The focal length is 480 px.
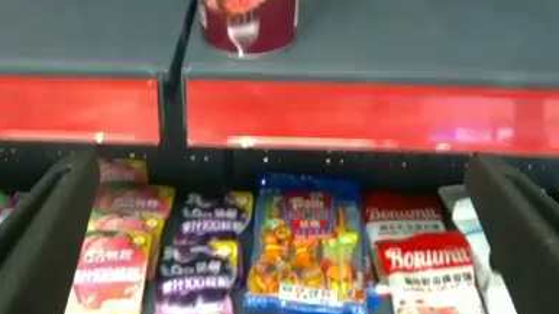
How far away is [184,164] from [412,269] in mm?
371

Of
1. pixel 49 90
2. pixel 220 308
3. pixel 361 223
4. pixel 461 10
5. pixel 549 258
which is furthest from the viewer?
pixel 361 223

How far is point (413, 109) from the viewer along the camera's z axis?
296mm

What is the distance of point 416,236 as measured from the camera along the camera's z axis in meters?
0.663

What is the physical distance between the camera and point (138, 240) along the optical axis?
2.093ft

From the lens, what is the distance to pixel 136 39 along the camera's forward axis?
0.323 m

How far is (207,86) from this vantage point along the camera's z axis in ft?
0.957

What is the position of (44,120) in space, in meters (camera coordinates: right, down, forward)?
(-0.153, -0.023, 0.300)

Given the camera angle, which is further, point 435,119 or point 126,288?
point 126,288

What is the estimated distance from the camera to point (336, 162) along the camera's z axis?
744mm

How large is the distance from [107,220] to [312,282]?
1.009 feet

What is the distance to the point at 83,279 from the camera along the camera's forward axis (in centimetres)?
60.1

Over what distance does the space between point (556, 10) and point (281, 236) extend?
1.344ft

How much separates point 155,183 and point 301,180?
238mm

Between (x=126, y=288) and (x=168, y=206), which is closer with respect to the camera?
(x=126, y=288)

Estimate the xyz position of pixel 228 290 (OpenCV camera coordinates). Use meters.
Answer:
(-0.069, 0.176, 0.609)

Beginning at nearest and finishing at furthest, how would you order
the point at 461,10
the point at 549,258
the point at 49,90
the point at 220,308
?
the point at 549,258
the point at 49,90
the point at 461,10
the point at 220,308

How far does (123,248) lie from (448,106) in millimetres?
482

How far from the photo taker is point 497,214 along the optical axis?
116mm

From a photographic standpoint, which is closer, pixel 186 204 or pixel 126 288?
pixel 126 288

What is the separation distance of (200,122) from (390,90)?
0.117 m

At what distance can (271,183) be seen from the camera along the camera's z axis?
71.8cm

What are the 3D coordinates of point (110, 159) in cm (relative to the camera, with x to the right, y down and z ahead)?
(-27.1, 0.6, 74.4)
